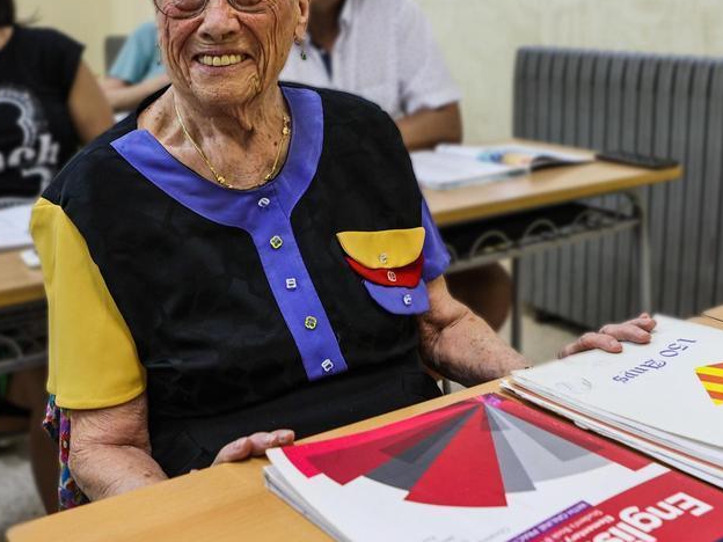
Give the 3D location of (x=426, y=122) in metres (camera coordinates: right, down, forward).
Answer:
(0.18, -0.42, 2.74)

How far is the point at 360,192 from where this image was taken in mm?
1301

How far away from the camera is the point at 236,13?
46.7 inches

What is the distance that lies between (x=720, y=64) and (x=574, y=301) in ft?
3.34

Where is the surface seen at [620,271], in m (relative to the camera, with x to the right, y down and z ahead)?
(0.86, 0.00, 3.26)

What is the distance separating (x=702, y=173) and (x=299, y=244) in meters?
2.05

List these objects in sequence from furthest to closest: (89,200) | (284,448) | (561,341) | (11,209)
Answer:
(561,341)
(11,209)
(89,200)
(284,448)

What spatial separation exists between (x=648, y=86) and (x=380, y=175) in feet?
6.30

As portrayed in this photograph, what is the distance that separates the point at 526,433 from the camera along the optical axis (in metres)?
0.92

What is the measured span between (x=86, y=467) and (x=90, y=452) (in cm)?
2

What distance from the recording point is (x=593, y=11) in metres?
3.19

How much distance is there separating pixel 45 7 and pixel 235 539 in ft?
18.1

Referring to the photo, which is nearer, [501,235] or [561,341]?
[501,235]

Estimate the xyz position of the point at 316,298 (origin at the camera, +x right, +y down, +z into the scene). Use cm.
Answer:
(-5, 3, 121)

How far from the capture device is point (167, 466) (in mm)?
1177

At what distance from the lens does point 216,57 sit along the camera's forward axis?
1.19 m

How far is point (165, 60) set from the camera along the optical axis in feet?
4.04

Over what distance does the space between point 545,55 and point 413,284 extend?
2.20 metres

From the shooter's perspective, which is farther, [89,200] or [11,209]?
[11,209]

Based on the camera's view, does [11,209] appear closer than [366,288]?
No

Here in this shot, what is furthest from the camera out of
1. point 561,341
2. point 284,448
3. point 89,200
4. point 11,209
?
point 561,341

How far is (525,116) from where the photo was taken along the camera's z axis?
3474 mm

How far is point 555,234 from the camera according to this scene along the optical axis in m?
2.40
